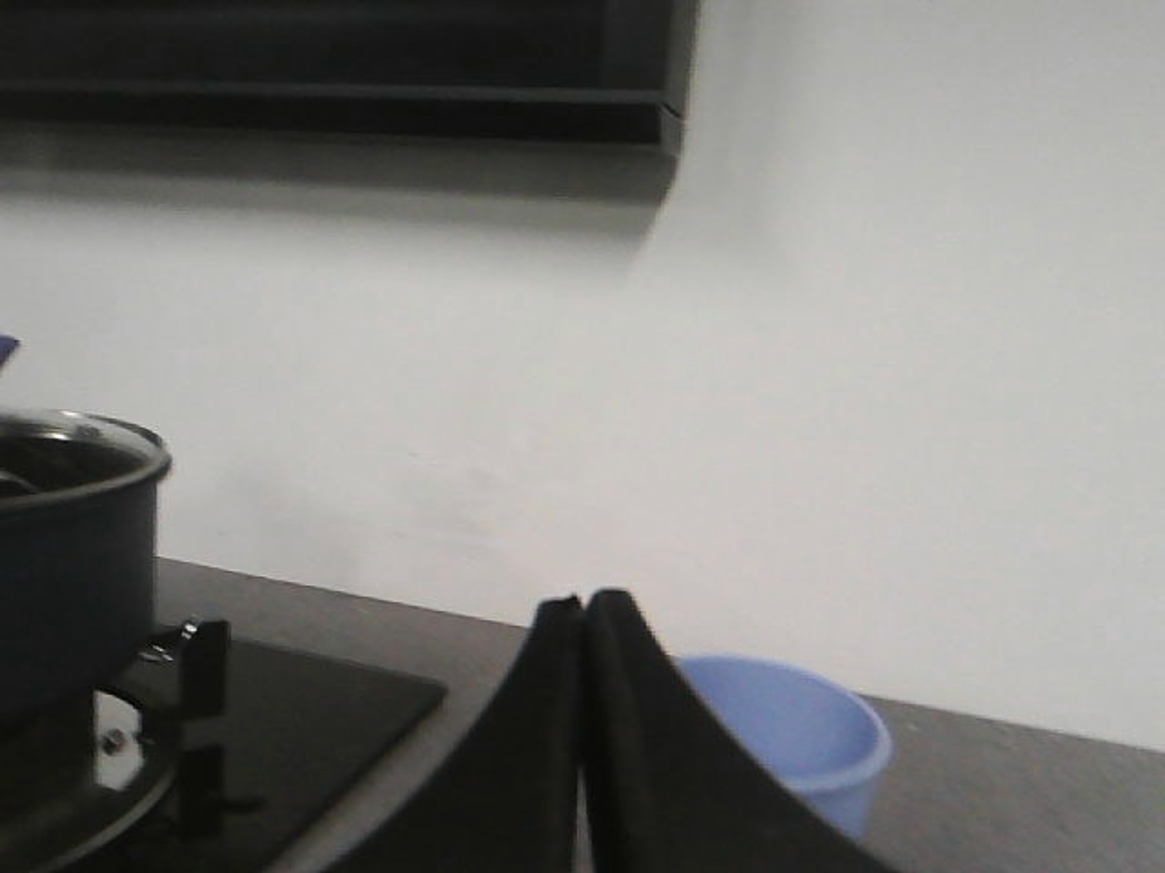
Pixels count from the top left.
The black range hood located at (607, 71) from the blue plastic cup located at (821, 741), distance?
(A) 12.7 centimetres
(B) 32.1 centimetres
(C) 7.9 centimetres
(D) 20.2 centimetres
B
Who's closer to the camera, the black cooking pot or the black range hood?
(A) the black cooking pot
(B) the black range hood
A
